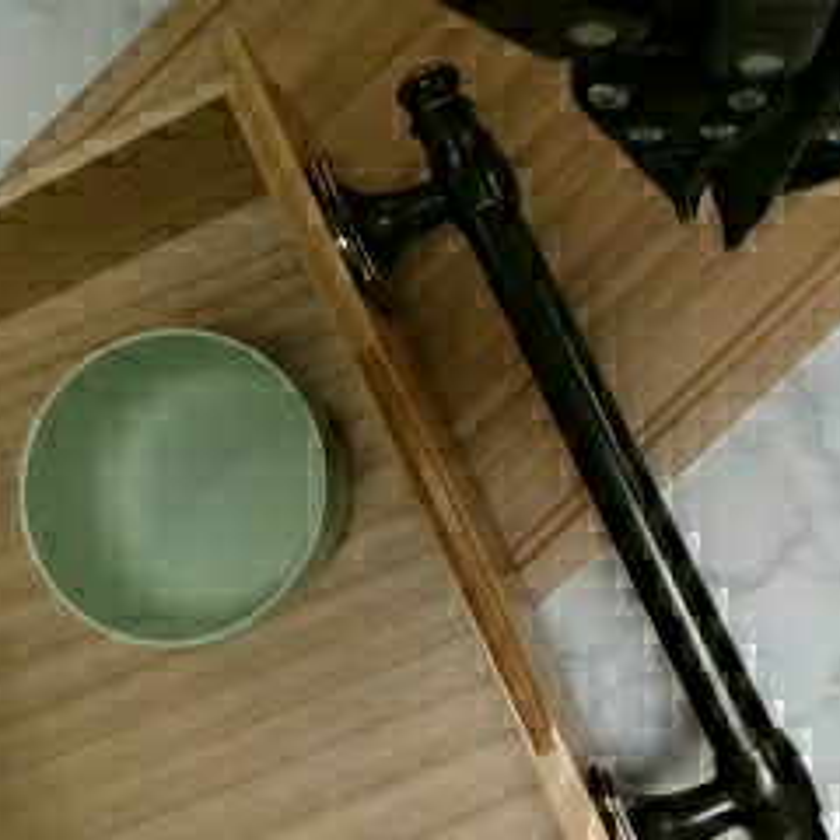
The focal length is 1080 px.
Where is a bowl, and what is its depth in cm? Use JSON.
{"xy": [183, 463], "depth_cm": 43.0}
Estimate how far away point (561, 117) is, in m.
0.45
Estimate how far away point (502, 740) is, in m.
0.42
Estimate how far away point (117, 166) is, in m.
0.38
